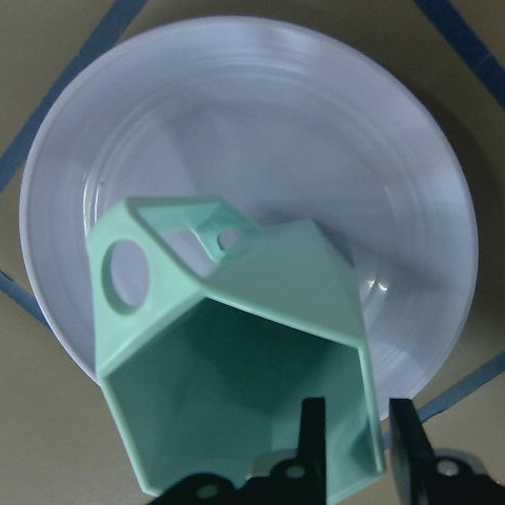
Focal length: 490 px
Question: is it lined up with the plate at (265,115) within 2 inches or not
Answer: No

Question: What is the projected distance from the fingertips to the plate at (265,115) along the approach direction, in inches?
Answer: 2.5 inches

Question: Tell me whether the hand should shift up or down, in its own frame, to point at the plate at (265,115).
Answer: Up

